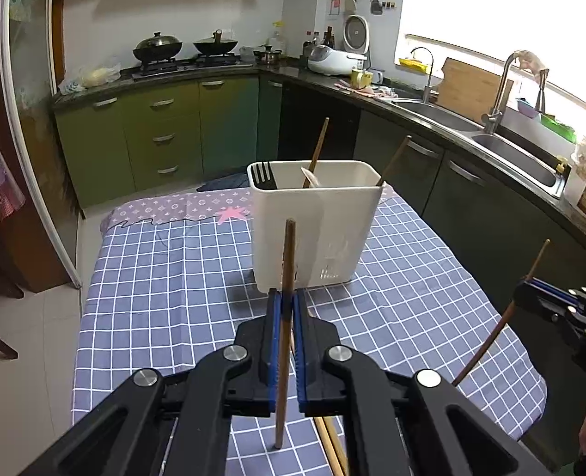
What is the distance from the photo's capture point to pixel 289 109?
145.2 cm

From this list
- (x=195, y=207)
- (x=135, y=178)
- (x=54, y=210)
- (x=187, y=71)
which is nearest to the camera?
(x=195, y=207)

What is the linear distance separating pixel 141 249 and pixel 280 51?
75.82 inches

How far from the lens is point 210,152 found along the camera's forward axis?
1.759 m

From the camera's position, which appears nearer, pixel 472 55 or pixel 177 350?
pixel 177 350

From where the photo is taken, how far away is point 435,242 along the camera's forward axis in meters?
0.480

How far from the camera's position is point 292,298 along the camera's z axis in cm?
12.4

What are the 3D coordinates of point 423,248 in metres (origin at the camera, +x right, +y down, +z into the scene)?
(0.229, 0.020, 0.465)

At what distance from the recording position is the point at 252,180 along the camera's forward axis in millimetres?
276

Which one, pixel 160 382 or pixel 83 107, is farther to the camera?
pixel 83 107

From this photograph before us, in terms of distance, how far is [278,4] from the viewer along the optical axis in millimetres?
1750

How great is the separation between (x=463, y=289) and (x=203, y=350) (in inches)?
15.38

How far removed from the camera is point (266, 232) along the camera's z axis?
29.5cm

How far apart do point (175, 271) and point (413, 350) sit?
33.6 centimetres

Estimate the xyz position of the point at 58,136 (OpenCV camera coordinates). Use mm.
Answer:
(-1353, -578, 1149)

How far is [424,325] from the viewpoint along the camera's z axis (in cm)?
34.4

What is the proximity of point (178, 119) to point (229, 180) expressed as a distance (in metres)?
0.590

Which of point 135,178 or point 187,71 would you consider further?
point 135,178

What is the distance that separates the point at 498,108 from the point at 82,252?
219.9 cm

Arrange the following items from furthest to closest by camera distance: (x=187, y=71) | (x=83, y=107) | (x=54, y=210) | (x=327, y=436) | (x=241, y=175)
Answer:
(x=241, y=175)
(x=187, y=71)
(x=83, y=107)
(x=54, y=210)
(x=327, y=436)

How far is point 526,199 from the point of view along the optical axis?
0.591m

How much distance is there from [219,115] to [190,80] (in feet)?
1.020

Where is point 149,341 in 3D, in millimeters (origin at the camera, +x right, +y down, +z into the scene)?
(-168, 124, 290)
